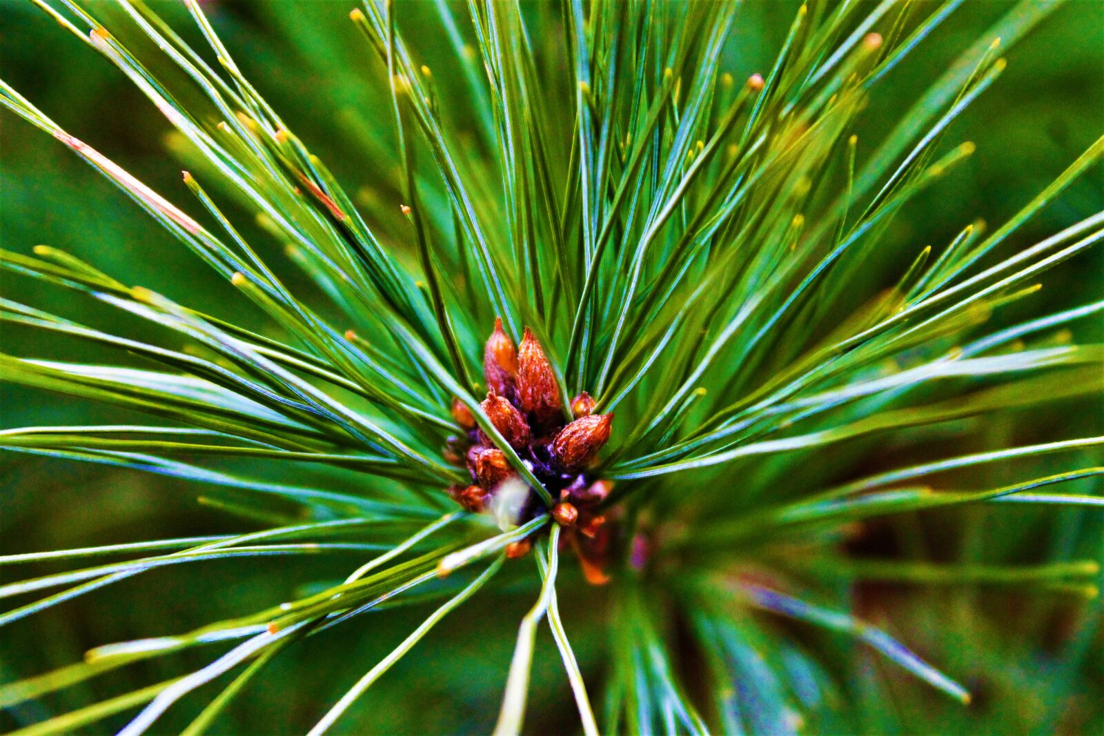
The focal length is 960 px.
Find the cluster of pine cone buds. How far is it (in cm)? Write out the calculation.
Pixel: (537, 448)
Opposite edges: (495, 322), (596, 583)
Apparent span = √((596 - 495)² + (583 - 322)²) = 280 px
Physical span ≈ 2.8 cm
Distance = focal length × physical span / apparent span = 960 × 2.8 / 280 = 9.6 cm
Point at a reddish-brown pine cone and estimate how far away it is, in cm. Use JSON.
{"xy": [537, 381], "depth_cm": 9.5}
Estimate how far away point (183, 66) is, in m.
0.087
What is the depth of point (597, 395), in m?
0.097
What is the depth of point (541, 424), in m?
0.098
